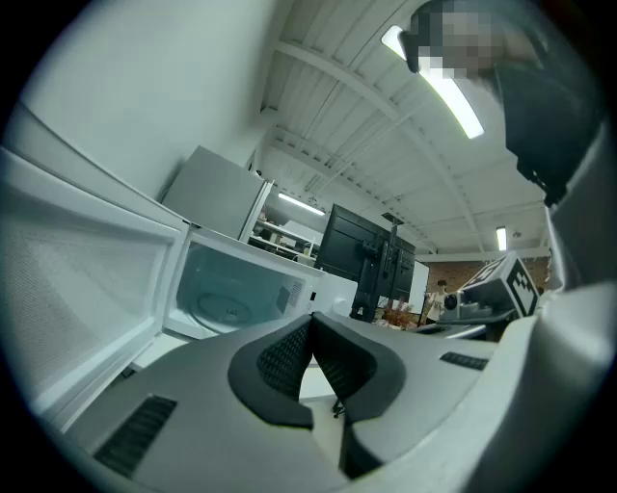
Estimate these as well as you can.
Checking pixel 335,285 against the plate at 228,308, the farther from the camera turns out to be the plate at 228,308.
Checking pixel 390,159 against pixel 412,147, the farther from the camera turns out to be pixel 390,159.
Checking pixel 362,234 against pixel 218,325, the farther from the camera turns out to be pixel 362,234.
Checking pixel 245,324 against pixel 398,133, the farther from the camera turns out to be pixel 398,133.
